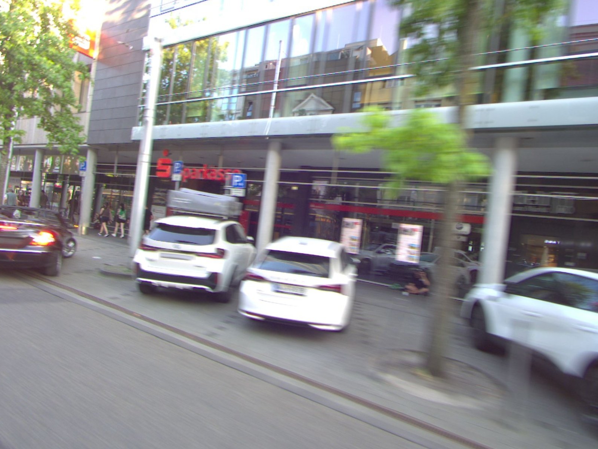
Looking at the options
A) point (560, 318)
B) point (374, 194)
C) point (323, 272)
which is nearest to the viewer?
point (560, 318)

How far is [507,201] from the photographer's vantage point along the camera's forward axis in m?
7.95

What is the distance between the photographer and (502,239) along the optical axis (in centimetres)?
794

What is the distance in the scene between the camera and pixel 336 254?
615cm

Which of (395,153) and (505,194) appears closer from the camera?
(395,153)

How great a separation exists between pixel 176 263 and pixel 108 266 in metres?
4.60

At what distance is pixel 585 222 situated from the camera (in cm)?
962

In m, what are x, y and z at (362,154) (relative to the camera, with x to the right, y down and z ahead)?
(0.77, -0.82, 4.50)

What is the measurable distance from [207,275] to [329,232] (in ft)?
29.9

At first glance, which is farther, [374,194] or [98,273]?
[374,194]

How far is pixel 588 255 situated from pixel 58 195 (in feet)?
111

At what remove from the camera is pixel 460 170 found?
12.5 ft

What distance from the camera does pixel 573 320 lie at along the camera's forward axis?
4158 mm

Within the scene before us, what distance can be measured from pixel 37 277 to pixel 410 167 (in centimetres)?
782

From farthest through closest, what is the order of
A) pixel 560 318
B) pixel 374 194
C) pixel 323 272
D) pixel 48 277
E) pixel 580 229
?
pixel 374 194
pixel 580 229
pixel 48 277
pixel 323 272
pixel 560 318

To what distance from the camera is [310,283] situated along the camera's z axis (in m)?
5.40

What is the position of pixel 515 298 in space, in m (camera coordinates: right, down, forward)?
(3.18, 1.05, 5.36)

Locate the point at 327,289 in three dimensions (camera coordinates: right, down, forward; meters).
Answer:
(0.42, 0.92, 5.39)

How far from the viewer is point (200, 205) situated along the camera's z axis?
298 inches

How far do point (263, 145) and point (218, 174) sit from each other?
1.92 m

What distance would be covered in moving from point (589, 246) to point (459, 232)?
729 centimetres

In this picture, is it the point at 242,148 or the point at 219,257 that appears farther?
the point at 242,148

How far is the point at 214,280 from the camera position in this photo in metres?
6.75
